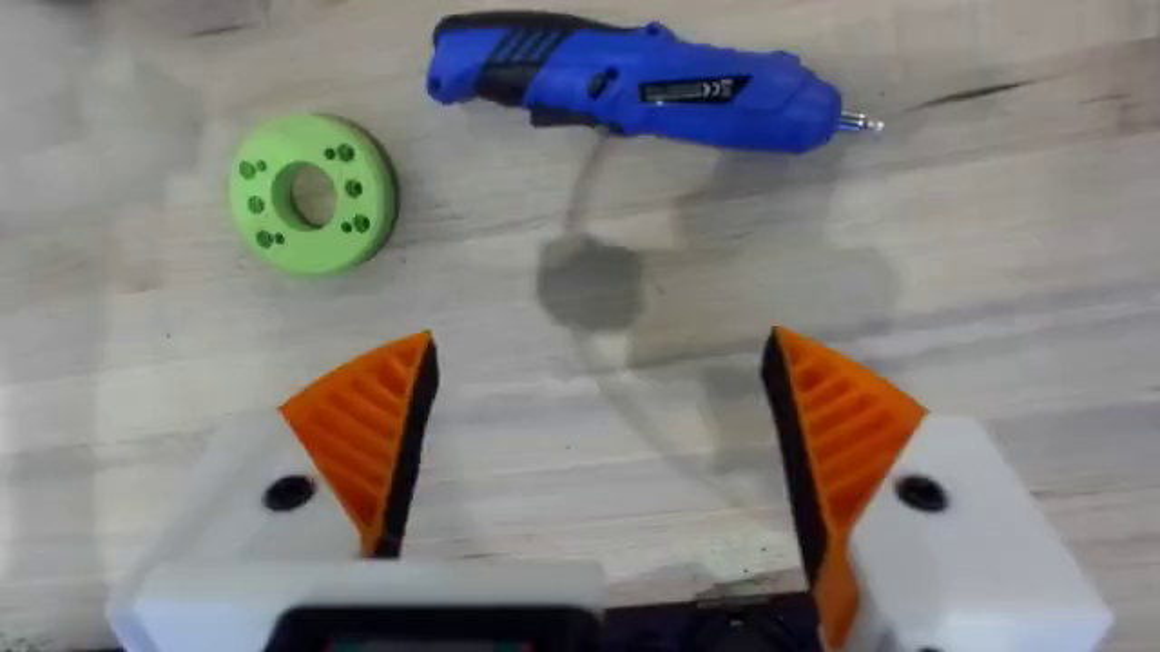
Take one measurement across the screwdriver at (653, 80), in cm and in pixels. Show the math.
Real span ≈ 19.7 cm
Endpoints: (434, 55), (841, 102)
Span in the image = √((841 - 434)² + (102 - 55)²) = 410 px
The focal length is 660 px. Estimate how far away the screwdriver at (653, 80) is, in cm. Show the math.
Distance = focal length · real span / span in the image = 660 · 19.7 / 410 = 31.7 cm
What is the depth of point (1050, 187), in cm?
34.4
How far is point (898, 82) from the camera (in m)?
0.34
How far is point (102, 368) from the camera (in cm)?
41.8
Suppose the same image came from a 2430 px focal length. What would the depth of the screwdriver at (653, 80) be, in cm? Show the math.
Distance = focal length · real span / span in the image = 2430 · 19.7 / 410 = 116.8 cm
